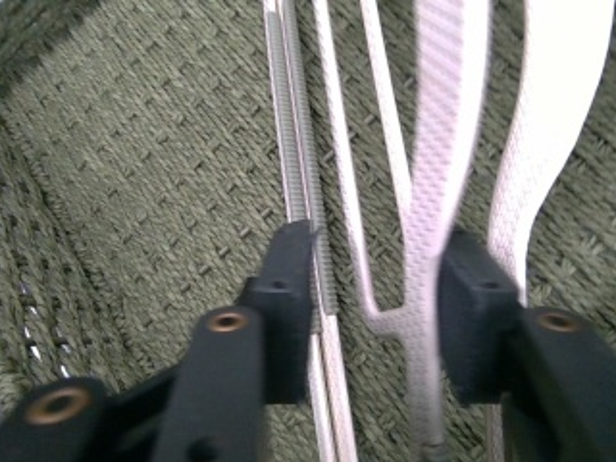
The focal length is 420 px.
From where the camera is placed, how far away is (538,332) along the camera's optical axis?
66 millimetres

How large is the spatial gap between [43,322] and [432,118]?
6.44 inches

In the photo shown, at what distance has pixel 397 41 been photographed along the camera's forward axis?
0.634 feet

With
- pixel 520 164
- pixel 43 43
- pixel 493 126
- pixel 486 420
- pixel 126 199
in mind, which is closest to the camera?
pixel 520 164

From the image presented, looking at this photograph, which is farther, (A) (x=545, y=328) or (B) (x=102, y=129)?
(B) (x=102, y=129)

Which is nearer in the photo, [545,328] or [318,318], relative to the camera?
[545,328]

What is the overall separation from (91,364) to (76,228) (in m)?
0.084

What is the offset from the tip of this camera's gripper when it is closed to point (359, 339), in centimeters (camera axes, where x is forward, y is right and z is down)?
(6.2, 0.7, 3.8)

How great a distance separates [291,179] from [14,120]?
18.0 cm

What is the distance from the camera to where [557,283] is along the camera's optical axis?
15.6 cm

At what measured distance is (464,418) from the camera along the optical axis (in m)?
0.157

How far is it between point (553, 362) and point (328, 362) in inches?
4.90

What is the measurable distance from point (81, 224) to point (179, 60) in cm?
10.2

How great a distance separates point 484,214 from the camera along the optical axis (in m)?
0.171

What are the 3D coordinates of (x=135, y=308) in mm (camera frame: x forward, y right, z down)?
(206, -83, 38)

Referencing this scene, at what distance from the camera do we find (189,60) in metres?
0.225

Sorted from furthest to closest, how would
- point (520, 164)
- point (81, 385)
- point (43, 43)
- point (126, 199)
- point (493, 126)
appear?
point (43, 43), point (126, 199), point (493, 126), point (520, 164), point (81, 385)

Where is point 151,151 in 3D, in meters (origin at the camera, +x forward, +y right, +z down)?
(0.221, -0.081, -0.042)

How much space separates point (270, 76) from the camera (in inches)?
8.24

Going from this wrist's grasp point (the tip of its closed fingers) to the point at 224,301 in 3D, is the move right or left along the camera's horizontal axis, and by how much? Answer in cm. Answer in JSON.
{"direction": "left", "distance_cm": 5.3}

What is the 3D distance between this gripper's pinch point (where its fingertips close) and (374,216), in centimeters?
7.2

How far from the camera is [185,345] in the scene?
0.641 ft

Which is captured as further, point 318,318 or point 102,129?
point 102,129

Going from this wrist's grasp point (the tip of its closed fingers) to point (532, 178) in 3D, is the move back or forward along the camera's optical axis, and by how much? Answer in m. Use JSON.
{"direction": "back", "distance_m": 0.030}

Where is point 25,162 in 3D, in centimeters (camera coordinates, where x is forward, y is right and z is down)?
(23.9, -15.7, -3.8)

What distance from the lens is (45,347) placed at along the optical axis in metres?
0.158

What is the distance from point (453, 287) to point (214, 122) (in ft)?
0.540
